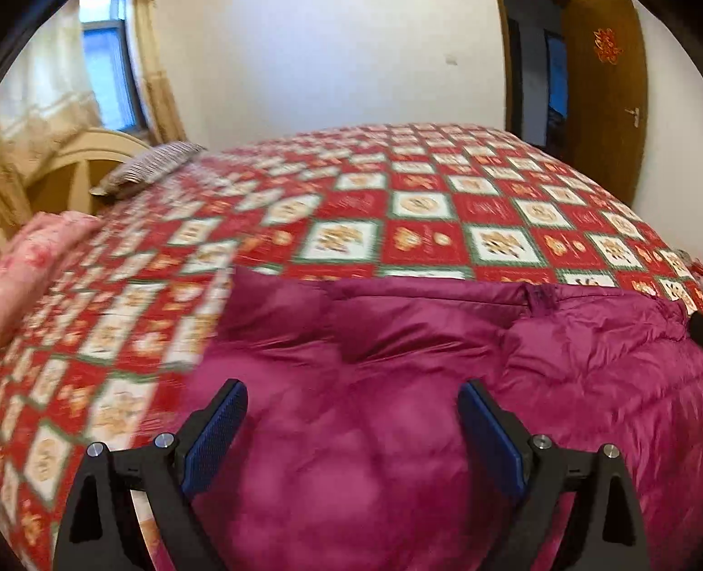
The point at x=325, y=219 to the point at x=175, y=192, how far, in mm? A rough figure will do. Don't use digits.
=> six hundred ninety-five millimetres
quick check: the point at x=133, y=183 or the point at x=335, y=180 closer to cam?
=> the point at x=335, y=180
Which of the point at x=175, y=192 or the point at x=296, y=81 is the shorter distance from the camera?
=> the point at x=175, y=192
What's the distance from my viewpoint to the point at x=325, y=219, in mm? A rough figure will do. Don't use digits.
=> three hundred eighty-three millimetres
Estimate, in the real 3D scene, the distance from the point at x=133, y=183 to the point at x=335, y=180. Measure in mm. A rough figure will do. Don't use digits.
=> one thousand one hundred thirty-one millimetres
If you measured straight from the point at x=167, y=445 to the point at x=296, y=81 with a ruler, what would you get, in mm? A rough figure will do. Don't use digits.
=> two thousand two hundred fifty-seven millimetres
